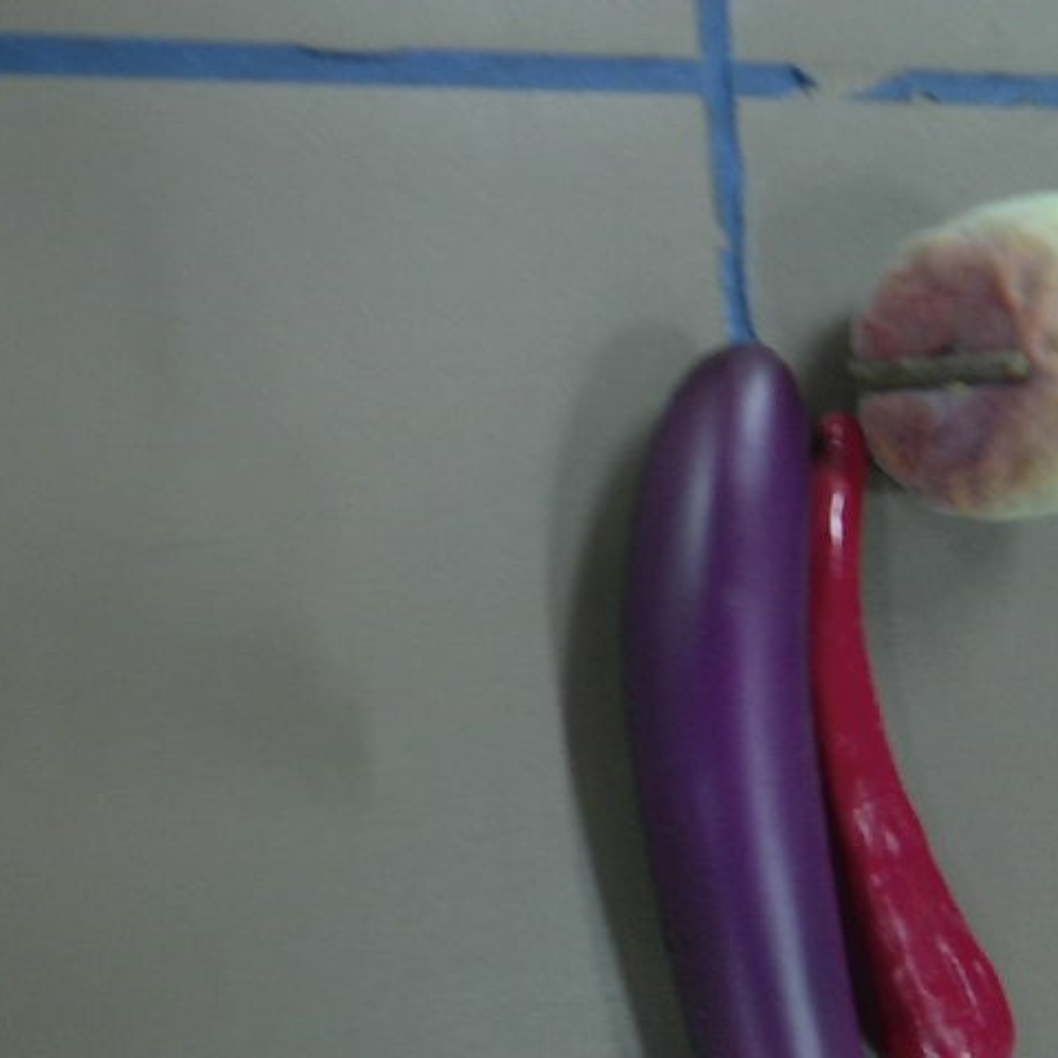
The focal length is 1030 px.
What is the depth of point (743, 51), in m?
0.274
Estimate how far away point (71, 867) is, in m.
0.221
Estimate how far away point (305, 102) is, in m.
0.245
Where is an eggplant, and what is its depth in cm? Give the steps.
Position in the image: (717, 567)
Edges: (628, 715), (810, 700)
Size in pixels = sqrt((810 - 628)^2 + (715 - 700)^2) = 183 px
Physical size: about 4.1 cm
Distance = focal length * physical size / size in pixels = 1030 * 4.1 / 183 = 23.1 cm
